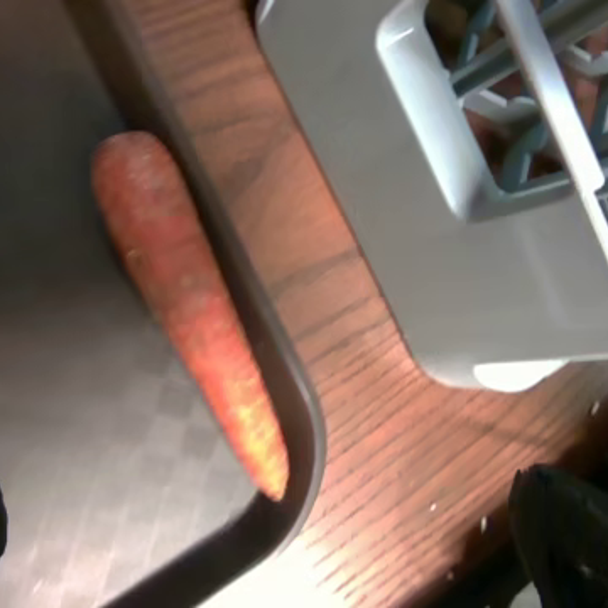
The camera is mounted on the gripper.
Relative to the end effector, the orange carrot @ (146, 205) falls on the left.
Aiming the end effector at the orange carrot @ (146, 205) requires, in the camera image, a move up.
The axial distance from the jaws to the orange carrot @ (146, 205) is 9 cm.
